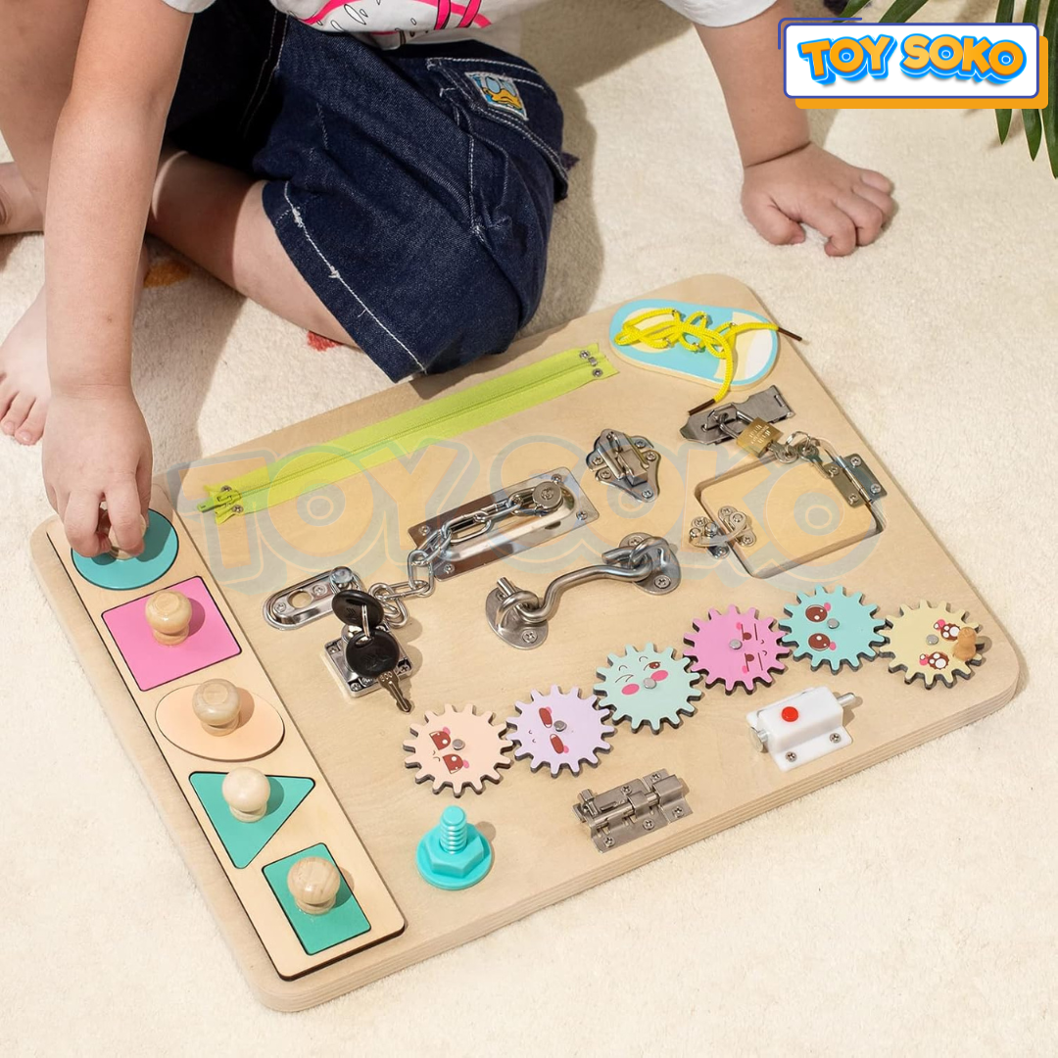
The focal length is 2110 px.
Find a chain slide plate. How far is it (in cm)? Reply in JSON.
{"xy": [504, 526], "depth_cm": 108.4}
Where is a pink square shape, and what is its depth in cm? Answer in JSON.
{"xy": [171, 658], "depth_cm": 103.7}
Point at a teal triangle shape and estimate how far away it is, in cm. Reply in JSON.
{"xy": [256, 831], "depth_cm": 99.3}
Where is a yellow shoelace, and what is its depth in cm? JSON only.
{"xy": [688, 338], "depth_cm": 114.0}
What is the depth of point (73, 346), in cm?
105.6
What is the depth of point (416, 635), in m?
1.051
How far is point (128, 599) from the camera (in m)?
1.055
